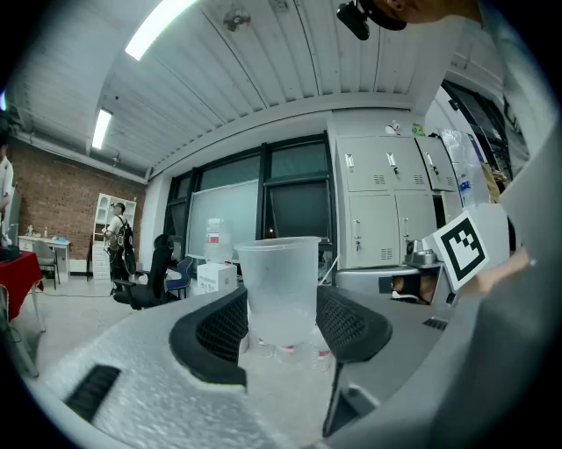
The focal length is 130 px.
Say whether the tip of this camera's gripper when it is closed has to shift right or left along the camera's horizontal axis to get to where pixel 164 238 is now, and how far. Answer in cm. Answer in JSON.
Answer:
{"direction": "left", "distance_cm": 125.1}

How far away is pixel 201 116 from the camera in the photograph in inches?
59.13

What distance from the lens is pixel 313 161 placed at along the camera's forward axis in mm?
1783

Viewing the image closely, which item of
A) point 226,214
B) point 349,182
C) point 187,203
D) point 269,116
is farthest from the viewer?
point 187,203

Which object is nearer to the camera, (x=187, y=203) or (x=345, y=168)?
(x=345, y=168)

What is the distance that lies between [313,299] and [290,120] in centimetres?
199.1

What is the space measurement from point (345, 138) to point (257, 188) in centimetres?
134.5

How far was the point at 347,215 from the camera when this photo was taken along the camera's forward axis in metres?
0.74

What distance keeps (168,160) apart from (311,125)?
121.50 inches

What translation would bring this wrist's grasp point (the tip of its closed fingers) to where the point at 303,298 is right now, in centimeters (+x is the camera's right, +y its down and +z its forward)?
(0.8, -0.2, -2.7)

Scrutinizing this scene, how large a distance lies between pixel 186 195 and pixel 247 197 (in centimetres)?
150.9

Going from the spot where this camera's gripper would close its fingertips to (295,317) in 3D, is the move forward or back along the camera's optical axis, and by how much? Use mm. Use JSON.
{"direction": "back", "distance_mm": 28}

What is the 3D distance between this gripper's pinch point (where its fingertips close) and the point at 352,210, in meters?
0.76

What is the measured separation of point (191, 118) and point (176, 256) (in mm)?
2655

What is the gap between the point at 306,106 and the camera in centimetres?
137.7

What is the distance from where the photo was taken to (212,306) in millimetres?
62

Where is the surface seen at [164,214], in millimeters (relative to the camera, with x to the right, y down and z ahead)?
(-2721, -208, 2546)

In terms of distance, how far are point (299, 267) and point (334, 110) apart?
2.02 meters

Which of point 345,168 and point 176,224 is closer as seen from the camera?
point 345,168

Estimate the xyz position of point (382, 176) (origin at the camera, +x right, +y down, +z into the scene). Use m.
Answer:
(0.638, -0.292, 0.688)

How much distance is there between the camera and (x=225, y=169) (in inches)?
89.83

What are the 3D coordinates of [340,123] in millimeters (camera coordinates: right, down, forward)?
(708, -1187, 1275)

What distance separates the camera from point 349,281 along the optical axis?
148 millimetres

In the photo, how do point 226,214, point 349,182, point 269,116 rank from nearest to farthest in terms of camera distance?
1. point 349,182
2. point 269,116
3. point 226,214

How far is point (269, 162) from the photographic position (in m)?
1.93

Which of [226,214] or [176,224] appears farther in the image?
[176,224]

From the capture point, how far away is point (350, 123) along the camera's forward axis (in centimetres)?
123.7
